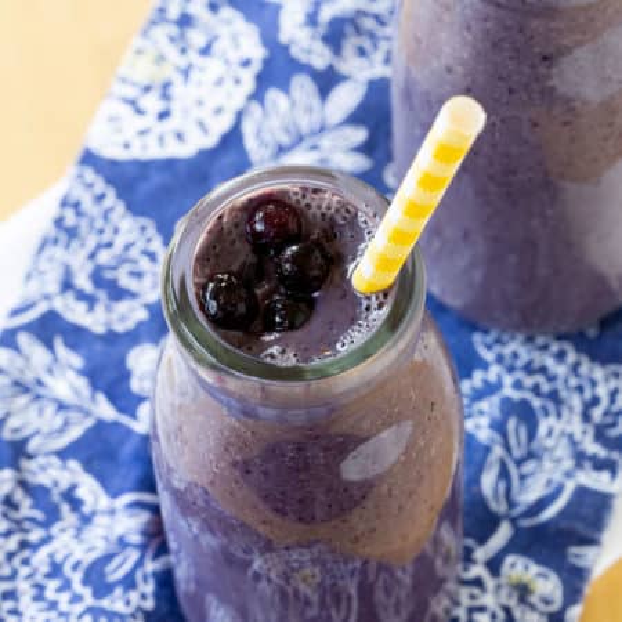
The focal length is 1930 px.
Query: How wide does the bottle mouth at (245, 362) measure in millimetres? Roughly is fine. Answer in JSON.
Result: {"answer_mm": 54}
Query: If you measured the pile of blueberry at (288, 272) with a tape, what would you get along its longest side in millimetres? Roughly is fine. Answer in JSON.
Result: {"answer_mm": 27}
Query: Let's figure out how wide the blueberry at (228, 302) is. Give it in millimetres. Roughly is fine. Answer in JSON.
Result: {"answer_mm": 12}
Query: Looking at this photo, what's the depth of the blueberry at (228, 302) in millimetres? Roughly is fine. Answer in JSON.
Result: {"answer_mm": 395}
